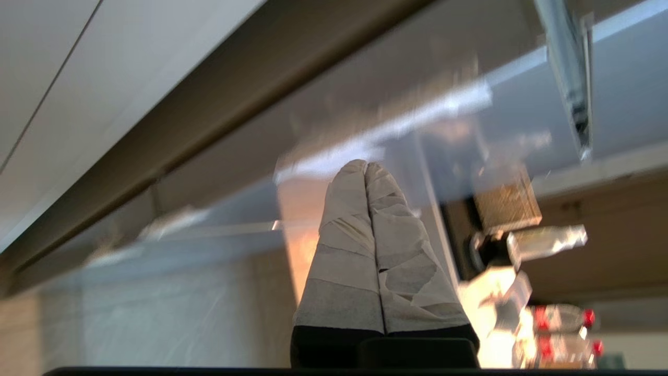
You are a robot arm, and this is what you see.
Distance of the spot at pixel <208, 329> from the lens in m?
1.2
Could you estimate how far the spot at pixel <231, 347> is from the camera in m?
1.3
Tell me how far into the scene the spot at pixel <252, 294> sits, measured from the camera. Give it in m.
1.4
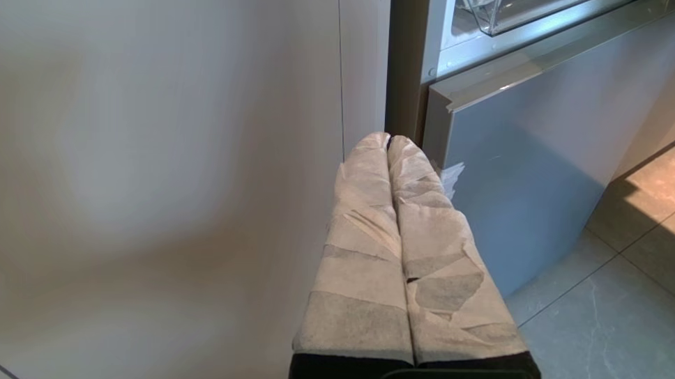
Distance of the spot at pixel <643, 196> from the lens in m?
1.5
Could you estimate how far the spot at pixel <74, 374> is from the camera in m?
0.6
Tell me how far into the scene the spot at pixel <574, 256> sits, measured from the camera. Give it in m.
1.3
